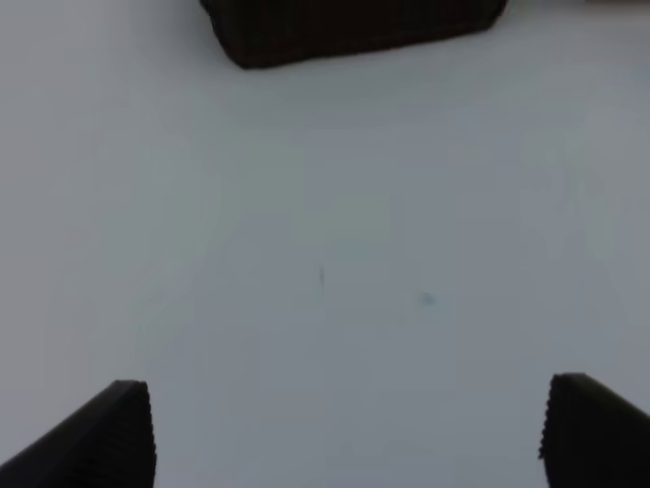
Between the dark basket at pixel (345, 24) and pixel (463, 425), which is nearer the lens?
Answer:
pixel (463, 425)
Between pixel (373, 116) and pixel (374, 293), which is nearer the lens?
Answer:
pixel (374, 293)
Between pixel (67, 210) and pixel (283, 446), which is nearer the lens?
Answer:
pixel (283, 446)
